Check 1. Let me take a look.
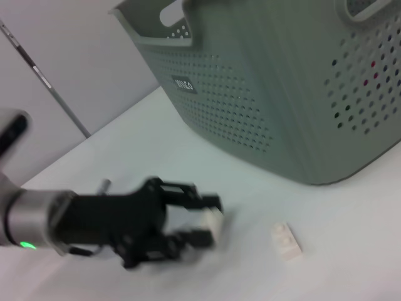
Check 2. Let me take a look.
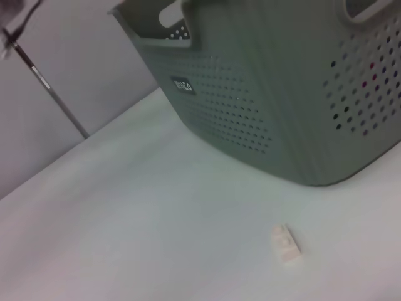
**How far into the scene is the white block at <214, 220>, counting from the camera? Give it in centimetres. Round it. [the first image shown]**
The depth is 37 cm.

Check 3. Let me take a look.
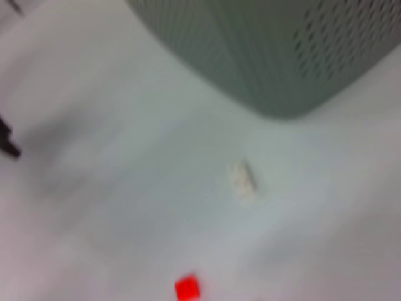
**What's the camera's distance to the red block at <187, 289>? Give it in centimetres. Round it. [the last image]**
Roughly 30 cm from the viewpoint.

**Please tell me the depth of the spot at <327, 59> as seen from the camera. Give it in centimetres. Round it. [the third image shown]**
29 cm from the camera.

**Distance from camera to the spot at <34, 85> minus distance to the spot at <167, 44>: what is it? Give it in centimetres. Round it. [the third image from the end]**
That's about 36 cm.

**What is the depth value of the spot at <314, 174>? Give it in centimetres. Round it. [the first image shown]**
Around 33 cm.

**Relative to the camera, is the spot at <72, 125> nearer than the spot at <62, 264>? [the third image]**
No

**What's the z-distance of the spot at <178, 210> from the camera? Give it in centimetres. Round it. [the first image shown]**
Estimated at 43 cm.

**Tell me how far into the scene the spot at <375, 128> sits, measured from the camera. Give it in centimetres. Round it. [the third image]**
The depth is 31 cm.

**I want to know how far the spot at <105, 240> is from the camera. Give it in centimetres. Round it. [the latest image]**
Close to 35 cm.

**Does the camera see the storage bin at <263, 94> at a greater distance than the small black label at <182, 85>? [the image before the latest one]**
No

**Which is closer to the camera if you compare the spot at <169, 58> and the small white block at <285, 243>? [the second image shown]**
It's the small white block at <285, 243>.

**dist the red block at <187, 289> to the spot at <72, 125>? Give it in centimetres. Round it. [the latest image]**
About 25 cm, straight-line.

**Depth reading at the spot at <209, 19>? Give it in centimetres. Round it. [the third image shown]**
It's about 26 cm away.

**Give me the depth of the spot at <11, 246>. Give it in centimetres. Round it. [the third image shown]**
39 cm.

